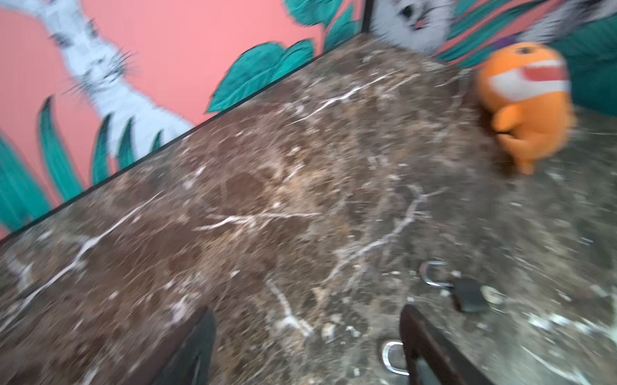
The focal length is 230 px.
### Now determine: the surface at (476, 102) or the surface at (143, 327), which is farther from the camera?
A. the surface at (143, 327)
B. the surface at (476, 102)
B. the surface at (476, 102)

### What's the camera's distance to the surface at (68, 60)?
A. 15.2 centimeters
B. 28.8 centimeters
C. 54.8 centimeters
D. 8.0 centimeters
B. 28.8 centimeters

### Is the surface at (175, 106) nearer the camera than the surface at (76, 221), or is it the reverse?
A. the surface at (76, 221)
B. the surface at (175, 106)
A. the surface at (76, 221)

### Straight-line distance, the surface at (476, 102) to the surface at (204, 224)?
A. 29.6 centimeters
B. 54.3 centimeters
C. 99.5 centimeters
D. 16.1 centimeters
B. 54.3 centimeters

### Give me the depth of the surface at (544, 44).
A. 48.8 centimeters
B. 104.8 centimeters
A. 48.8 centimeters

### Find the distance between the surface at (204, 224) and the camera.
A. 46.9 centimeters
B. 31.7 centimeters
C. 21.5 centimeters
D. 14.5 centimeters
B. 31.7 centimeters

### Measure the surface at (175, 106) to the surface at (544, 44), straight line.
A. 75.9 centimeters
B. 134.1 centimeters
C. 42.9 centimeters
A. 75.9 centimeters

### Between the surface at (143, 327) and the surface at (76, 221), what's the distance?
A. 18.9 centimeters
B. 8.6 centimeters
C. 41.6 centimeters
A. 18.9 centimeters

